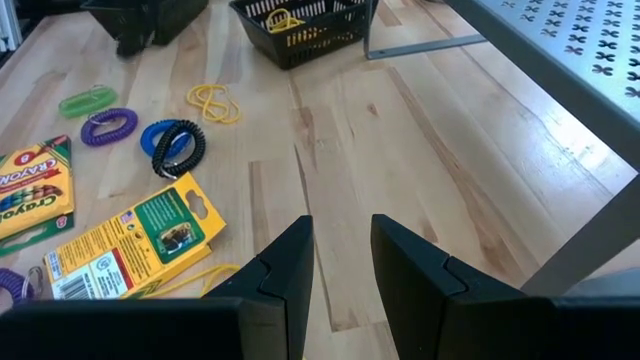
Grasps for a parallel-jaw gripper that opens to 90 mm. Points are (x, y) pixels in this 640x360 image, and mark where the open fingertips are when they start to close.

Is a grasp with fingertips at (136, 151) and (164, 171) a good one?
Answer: No

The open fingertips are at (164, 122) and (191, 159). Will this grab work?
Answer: Yes

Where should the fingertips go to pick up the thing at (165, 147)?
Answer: [[158, 130], [197, 150]]

